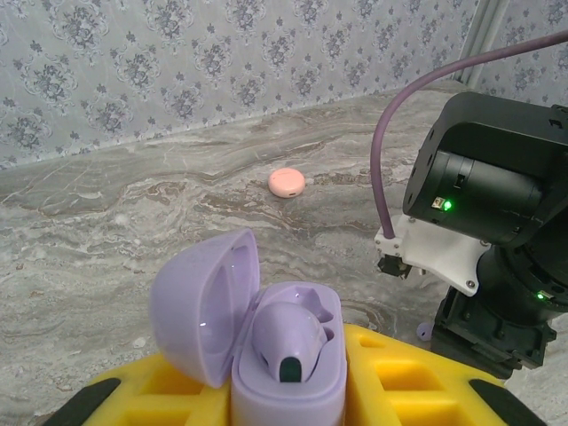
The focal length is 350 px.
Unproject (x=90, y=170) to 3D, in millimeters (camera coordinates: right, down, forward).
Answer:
(-272, -60, 489)

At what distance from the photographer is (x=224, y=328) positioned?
0.209 ft

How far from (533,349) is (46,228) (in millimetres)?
481

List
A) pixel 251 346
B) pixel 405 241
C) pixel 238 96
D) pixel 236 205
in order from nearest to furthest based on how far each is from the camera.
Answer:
1. pixel 251 346
2. pixel 405 241
3. pixel 236 205
4. pixel 238 96

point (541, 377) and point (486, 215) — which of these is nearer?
point (486, 215)

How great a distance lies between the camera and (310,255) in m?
0.393

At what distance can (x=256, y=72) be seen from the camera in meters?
0.592

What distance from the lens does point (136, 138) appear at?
547mm

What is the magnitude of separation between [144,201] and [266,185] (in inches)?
6.38

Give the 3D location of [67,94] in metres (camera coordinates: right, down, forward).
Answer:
(-0.303, -0.167, 0.485)

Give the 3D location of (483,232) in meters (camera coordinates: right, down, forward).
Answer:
(0.101, 0.009, 0.174)

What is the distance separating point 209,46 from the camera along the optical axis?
53.3 cm

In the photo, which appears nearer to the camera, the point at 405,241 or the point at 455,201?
the point at 455,201

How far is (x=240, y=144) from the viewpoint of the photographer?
0.553 m

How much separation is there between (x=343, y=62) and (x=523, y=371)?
0.562 metres

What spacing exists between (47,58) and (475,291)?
21.63 inches

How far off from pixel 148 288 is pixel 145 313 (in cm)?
2.8

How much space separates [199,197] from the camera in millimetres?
458

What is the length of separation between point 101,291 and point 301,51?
0.494 metres

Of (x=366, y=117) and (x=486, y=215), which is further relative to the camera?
(x=366, y=117)

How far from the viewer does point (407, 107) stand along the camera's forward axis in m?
0.665

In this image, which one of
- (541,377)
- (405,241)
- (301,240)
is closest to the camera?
(405,241)

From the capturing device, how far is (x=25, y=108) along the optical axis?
47.3 cm
